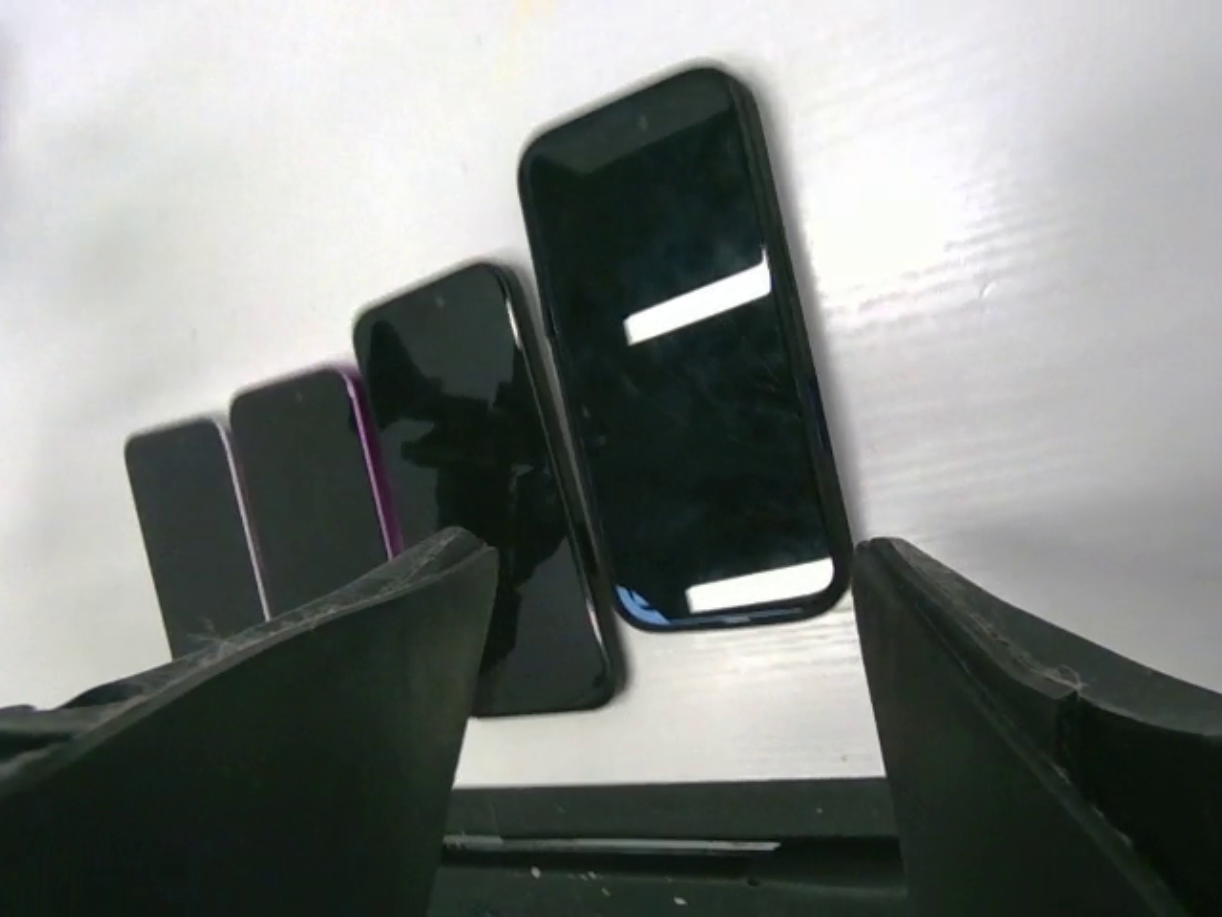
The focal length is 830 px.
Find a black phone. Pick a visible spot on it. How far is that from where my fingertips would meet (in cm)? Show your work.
Where the fingertips would meet: at (671, 556), depth ≈ 14.9 cm
Black phone: at (716, 516), depth ≈ 23.4 cm
Forward = object depth - fingertip depth = 23.4 - 14.9 = 8.5 cm
Right of the fingertips ≈ 1.2 cm
Down from the fingertips ≈ -0.1 cm
Total distance = sqrt(forward^2 + right^2 + down^2) = sqrt(8.5^2 + 1.2^2 + (-0.1)^2) = 8.6 cm
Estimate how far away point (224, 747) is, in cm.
6.5
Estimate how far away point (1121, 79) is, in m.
0.186
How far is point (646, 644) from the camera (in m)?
0.259
